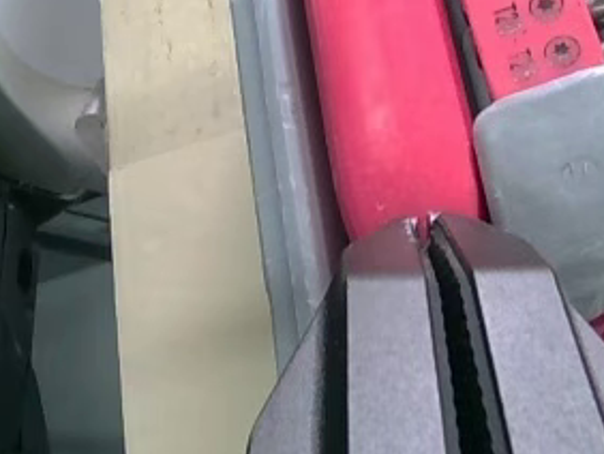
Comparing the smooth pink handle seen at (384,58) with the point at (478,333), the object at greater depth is the smooth pink handle seen at (384,58).
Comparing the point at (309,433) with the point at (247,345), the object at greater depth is the point at (247,345).
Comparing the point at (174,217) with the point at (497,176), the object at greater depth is the point at (174,217).
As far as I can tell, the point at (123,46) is 16.7cm from the camera.
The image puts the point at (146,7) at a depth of 16.8cm.
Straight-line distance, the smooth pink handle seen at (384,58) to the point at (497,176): 2.3cm.
